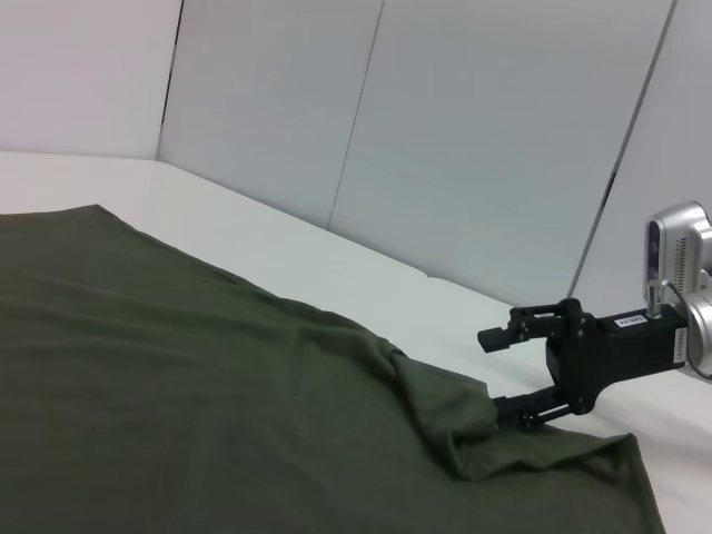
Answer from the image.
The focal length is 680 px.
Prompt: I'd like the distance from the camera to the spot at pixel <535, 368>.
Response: The distance from the camera to the spot at pixel <535, 368> is 0.684m.

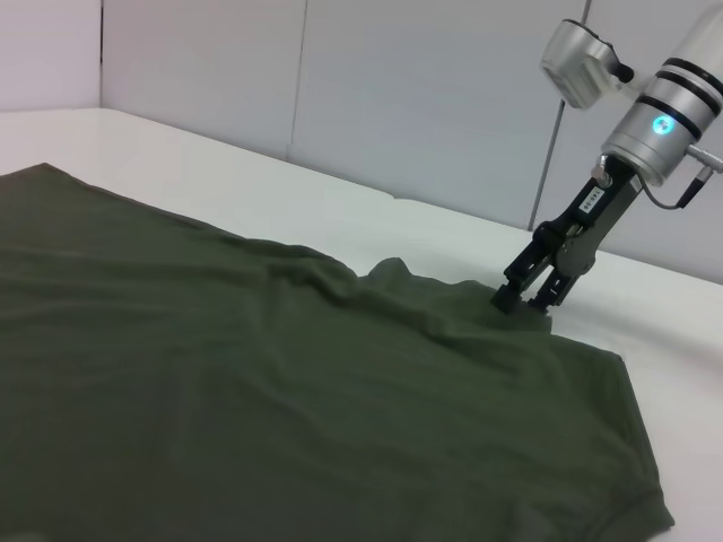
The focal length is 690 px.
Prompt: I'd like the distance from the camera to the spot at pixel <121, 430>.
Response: The distance from the camera to the spot at pixel <121, 430> is 0.377m.

